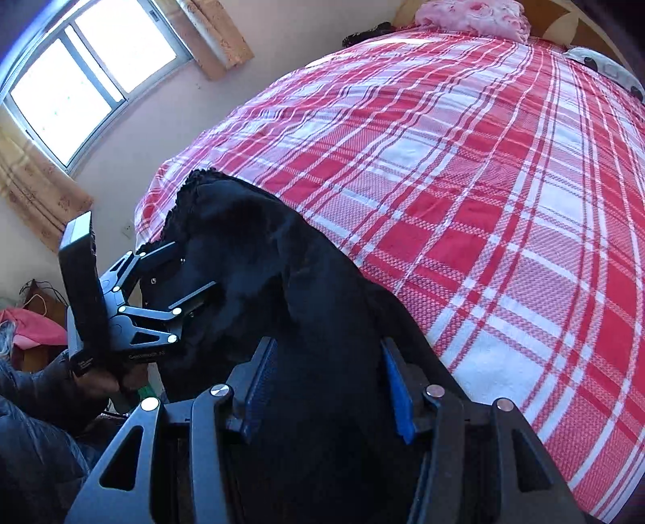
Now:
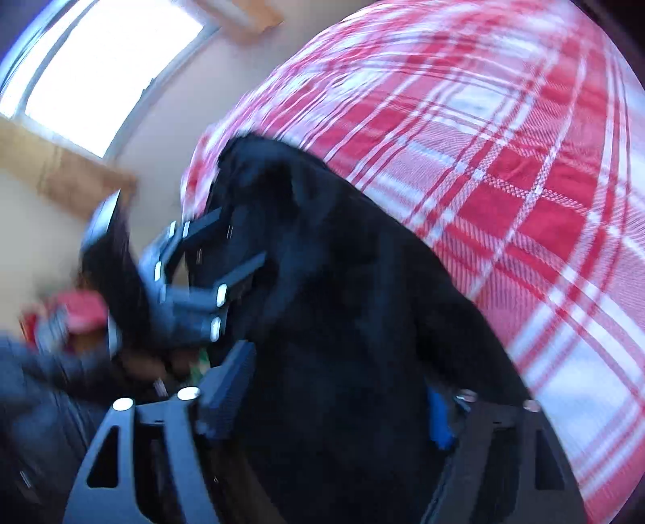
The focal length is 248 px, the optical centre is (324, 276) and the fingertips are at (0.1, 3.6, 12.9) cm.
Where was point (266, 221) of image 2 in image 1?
[220, 251]
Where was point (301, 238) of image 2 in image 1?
[251, 266]
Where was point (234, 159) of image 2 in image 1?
[196, 191]
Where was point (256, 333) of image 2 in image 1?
[206, 345]
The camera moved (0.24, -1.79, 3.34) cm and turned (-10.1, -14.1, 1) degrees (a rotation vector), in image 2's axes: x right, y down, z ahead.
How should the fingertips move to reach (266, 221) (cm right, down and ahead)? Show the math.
In image 1: (220, 251)
Lens distortion: too large to triangulate
Estimated depth ≈ 20.2 cm
Right of the camera ≈ -4.9 cm
Down from the camera ≈ -4.6 cm
Offset = (right, down, depth) - fingertips = (-4.9, -4.6, 20.2) - (0.1, 3.6, 12.9) = (-5.0, -8.2, 7.3) cm
Between the fingers? no
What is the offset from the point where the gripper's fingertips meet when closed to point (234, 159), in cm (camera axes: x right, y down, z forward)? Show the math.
In image 1: (196, 191)
Lens distortion: too large to triangulate
Estimated depth ≈ 23.4 cm
Right of the camera ≈ -9.8 cm
Down from the camera ≈ -12.8 cm
Offset = (right, down, depth) - fingertips = (-9.8, -12.8, 23.4) - (0.1, 3.6, 12.9) = (-9.9, -16.4, 10.5) cm
Between the fingers? no
